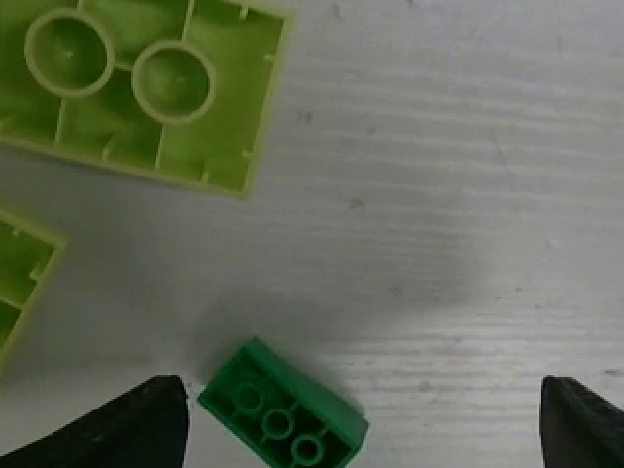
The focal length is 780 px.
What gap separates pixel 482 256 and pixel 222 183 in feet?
0.202

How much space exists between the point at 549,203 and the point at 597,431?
0.067 meters

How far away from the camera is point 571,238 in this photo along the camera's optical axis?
0.543 feet

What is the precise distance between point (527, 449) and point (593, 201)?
61 mm

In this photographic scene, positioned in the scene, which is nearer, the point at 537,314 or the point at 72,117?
the point at 72,117

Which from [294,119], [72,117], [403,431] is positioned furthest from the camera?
[403,431]

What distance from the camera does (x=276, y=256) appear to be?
160 millimetres

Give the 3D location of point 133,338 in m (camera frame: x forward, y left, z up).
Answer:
(0.161, 0.036, -0.022)

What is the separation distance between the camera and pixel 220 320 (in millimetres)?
162

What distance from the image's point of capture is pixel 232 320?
0.533 ft

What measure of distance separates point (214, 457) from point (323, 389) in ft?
0.095

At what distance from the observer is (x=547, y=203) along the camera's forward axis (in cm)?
16.3

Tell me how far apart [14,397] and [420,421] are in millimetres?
87

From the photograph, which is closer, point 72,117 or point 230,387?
point 72,117

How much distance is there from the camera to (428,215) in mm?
161

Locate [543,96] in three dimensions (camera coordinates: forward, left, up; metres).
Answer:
(0.156, -0.047, 0.028)

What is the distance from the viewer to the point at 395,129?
155mm

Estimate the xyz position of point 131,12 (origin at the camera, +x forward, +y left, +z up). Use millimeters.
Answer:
(128, 28, 34)

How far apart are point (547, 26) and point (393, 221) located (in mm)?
49

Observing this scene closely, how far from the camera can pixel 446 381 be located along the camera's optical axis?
17.2 cm

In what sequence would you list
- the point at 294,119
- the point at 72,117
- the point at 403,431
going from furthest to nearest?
the point at 403,431
the point at 294,119
the point at 72,117

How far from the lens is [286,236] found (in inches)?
6.26

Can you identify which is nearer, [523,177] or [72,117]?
[72,117]
